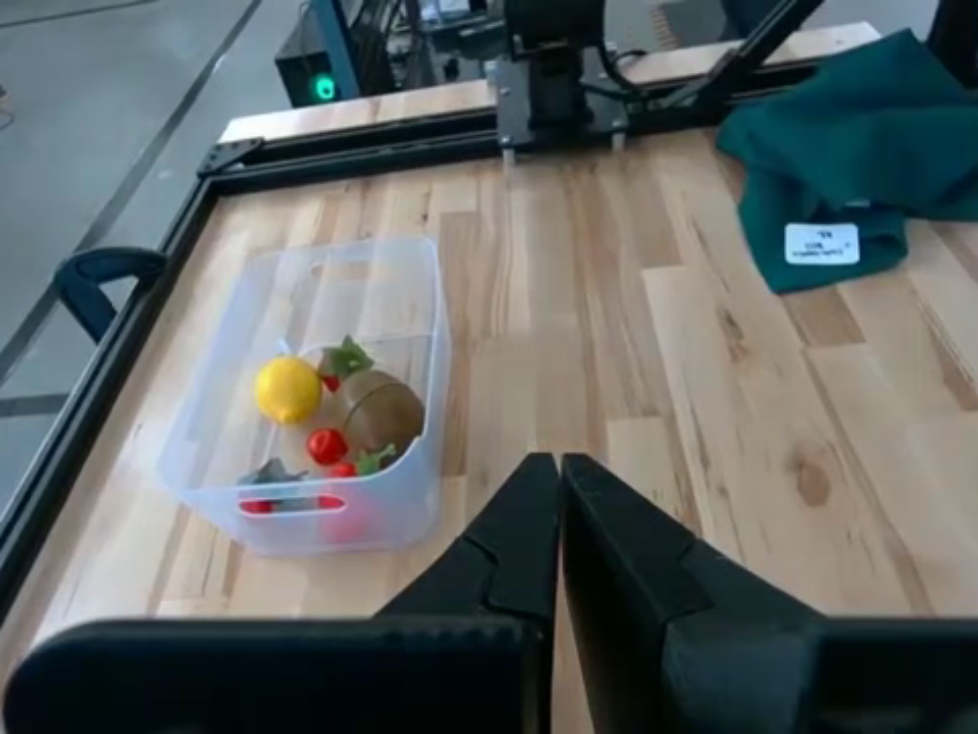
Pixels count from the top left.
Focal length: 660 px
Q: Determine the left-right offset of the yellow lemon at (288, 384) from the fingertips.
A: 151 mm to the left, roughly.
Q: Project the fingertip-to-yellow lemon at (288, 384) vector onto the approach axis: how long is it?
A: 294 mm.
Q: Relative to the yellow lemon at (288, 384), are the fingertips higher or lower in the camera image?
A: In the camera image, the fingertips appear lower than the yellow lemon at (288, 384).
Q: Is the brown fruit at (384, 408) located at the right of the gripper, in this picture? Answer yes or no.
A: no
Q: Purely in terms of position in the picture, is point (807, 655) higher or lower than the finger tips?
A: Point (807, 655) is lower in the picture.
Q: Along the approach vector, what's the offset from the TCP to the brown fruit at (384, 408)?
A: Roughly 272 mm.
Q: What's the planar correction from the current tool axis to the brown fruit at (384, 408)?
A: It's 86 mm to the left and 101 mm down.
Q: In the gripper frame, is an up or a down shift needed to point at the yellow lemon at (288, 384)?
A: Shift down.
